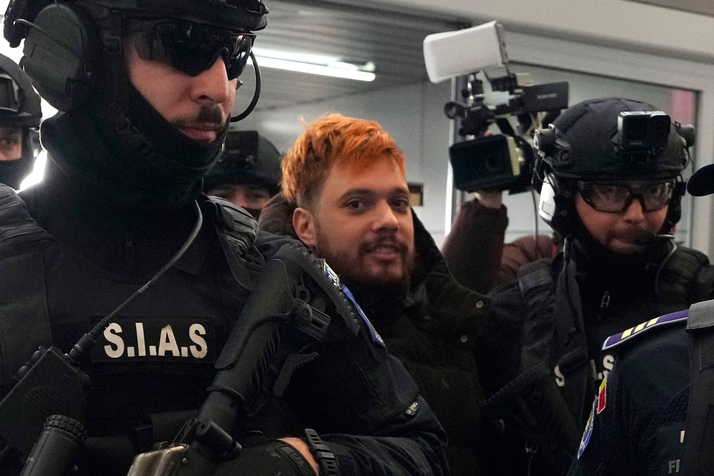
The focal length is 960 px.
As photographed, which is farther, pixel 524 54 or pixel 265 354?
pixel 524 54

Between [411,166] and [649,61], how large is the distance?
4.17m

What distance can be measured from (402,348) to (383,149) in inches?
18.9

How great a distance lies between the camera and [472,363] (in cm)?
243

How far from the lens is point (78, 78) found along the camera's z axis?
1.40 m

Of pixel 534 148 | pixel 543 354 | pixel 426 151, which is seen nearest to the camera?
pixel 543 354

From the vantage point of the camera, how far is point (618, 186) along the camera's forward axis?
246 centimetres

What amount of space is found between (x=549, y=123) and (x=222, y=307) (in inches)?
65.2

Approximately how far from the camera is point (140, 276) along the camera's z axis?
1414 mm

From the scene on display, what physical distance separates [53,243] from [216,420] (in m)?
0.38

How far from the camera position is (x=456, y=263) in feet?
10.3

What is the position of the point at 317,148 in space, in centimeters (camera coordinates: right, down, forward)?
(-10, -22, 234)

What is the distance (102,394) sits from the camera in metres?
1.32

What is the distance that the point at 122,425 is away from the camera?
1.32 metres

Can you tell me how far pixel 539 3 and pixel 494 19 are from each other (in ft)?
0.95

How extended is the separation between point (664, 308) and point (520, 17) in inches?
81.5

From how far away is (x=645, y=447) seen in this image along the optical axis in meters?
1.47

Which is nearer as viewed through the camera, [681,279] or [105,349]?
[105,349]

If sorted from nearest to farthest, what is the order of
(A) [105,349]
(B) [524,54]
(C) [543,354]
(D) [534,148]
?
(A) [105,349] < (C) [543,354] < (D) [534,148] < (B) [524,54]

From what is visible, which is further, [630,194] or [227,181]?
[227,181]

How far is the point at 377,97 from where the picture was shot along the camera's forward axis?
8.40 m

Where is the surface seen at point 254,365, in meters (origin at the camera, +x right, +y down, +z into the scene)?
(-0.14, 0.18, 1.32)

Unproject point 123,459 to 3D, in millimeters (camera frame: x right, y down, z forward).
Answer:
(-309, 293, 1270)
